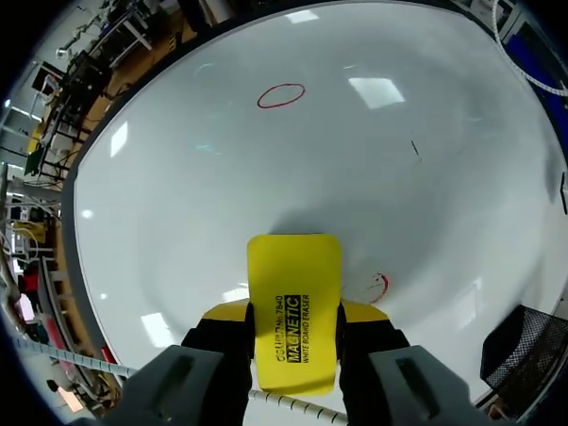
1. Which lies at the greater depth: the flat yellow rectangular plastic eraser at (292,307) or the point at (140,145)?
point at (140,145)
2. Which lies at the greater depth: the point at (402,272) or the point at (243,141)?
point at (243,141)
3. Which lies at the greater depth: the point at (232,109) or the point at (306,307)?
point at (232,109)
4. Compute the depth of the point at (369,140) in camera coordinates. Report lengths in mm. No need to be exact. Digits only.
124
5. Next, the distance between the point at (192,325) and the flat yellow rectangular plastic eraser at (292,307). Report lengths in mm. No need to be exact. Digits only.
105
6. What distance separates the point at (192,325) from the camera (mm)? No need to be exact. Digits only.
134
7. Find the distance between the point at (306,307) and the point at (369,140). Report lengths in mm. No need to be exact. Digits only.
114
